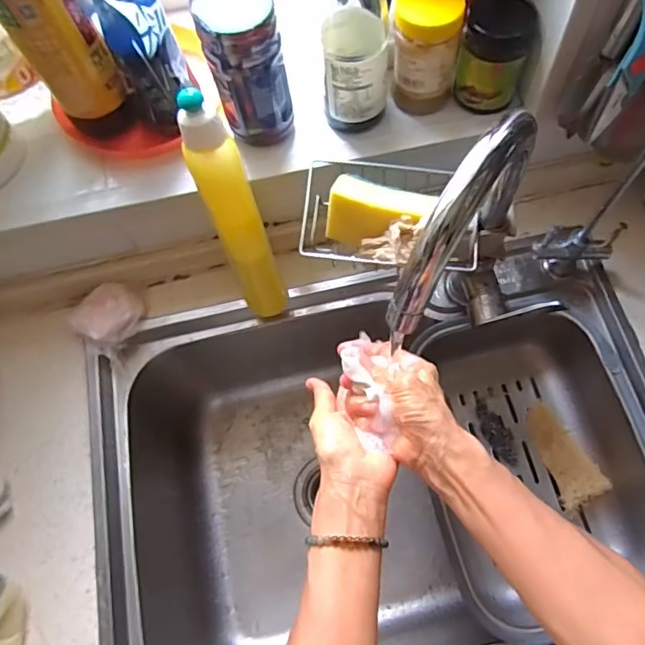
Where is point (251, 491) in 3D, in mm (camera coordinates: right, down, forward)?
(-99, 249, 771)

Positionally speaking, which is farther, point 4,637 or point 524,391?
point 524,391

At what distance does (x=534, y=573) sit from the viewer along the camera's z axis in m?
0.348

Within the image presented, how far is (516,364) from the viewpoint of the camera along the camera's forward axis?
68.9 cm

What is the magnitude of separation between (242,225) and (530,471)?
0.450 meters

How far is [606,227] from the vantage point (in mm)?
630

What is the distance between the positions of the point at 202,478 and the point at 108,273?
0.313 meters

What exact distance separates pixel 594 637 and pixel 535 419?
0.359 meters

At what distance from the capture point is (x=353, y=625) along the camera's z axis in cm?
35.6

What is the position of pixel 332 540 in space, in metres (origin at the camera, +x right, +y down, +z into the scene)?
(0.010, 0.162, 0.383)

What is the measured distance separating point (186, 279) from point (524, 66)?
0.454 meters

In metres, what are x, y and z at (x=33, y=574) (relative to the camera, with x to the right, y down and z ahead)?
(-0.286, 0.255, 0.554)

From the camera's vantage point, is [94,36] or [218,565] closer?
[94,36]

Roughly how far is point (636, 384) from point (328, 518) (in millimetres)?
396

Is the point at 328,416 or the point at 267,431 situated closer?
the point at 328,416

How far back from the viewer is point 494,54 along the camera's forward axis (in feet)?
1.629

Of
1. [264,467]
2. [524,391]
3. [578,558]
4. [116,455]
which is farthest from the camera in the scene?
[264,467]

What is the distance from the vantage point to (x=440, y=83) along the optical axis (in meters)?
0.539

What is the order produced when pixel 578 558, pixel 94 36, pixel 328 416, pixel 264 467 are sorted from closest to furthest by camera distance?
pixel 578 558 < pixel 328 416 < pixel 94 36 < pixel 264 467

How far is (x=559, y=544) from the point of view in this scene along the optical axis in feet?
1.140

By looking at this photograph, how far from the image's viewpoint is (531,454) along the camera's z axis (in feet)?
2.094

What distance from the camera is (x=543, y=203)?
2.125 ft

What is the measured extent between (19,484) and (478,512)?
48.5 cm
